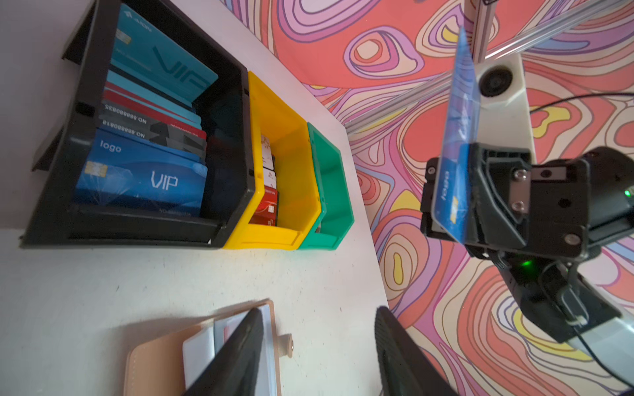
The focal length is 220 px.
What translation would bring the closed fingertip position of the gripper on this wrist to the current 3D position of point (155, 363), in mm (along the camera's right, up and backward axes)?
(-115, -61, -62)

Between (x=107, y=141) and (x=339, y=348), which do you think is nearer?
(x=107, y=141)

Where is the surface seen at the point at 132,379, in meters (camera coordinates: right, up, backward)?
(-0.120, -0.111, -0.143)

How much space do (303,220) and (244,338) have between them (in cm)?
23.5

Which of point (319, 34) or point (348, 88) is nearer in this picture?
point (319, 34)

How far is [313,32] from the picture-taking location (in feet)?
1.69

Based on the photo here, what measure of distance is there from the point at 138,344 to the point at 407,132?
32.69 inches

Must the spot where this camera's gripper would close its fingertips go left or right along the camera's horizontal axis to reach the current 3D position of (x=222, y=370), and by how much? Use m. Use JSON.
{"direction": "left", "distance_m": 0.026}

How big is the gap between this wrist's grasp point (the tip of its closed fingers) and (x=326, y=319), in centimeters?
32.5

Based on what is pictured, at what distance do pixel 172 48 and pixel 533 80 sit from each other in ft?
2.90

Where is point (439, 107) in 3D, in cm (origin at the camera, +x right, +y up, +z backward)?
(40.5, 27.7, -74.9)

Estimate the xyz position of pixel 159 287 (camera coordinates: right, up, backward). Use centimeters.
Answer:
(-13.5, -7.3, -18.8)

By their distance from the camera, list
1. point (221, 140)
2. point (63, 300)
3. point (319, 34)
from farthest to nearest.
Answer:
1. point (319, 34)
2. point (221, 140)
3. point (63, 300)

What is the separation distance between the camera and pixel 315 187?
1.032ft

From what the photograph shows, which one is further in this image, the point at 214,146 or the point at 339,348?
the point at 339,348

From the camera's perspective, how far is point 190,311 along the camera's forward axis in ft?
0.67

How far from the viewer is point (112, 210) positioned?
0.14 meters

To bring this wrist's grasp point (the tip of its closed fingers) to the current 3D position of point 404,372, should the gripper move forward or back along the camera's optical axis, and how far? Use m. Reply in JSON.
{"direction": "back", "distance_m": 0.028}

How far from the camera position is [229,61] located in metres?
0.23

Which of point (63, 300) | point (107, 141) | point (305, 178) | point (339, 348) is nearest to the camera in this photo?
point (63, 300)

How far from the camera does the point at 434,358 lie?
0.66 metres

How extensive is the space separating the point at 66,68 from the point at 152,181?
104 millimetres

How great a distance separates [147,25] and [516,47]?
2.964ft

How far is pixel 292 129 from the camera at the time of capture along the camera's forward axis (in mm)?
347

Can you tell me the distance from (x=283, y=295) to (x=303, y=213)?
0.11 m

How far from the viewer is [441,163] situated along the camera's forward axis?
0.09 metres

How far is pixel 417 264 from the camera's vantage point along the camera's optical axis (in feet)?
2.34
